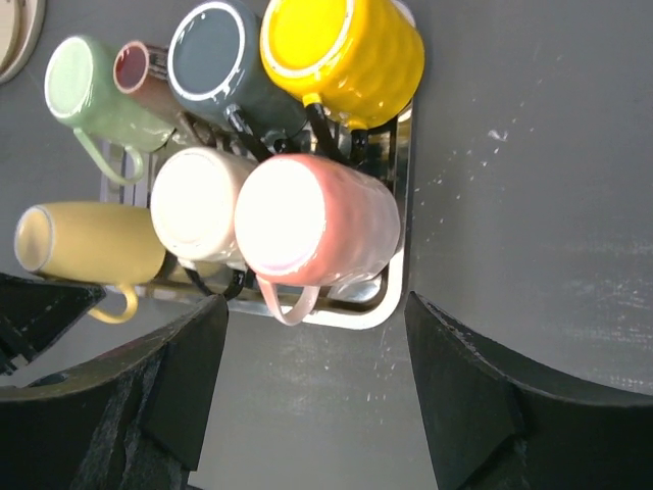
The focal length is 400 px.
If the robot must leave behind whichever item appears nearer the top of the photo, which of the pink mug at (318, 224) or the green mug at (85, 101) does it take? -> the pink mug
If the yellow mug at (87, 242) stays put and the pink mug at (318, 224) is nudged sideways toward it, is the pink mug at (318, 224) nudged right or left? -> left
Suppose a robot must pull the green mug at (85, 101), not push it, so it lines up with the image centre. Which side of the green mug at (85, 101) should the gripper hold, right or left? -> right
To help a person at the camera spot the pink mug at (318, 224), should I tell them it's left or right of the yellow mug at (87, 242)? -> right
